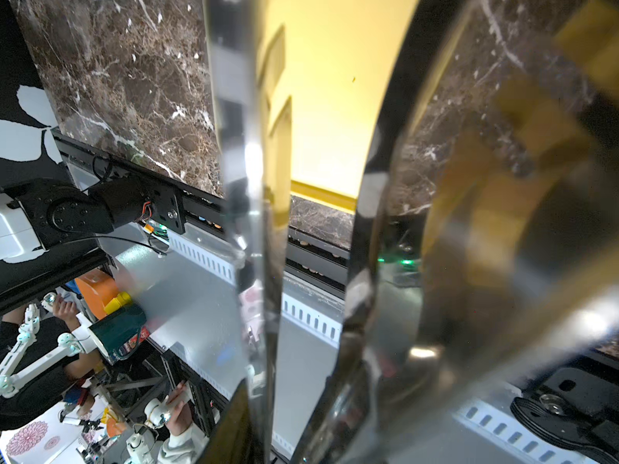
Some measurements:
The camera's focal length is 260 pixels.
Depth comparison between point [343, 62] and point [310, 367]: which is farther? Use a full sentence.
Of point [343, 62] and point [310, 367], the more distant from the viewpoint is point [310, 367].
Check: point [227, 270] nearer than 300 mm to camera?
No
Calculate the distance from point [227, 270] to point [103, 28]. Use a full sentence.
The actual distance between point [227, 270] and point [103, 28] is close to 313 mm.
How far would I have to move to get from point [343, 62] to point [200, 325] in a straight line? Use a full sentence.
distance from point [343, 62] to point [200, 325] is roughly 484 mm
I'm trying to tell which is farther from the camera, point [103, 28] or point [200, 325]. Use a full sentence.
Between point [103, 28] and point [200, 325], the more distant from the lens is point [200, 325].
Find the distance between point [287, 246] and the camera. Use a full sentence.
Point [287, 246] appears at a camera distance of 287 mm.
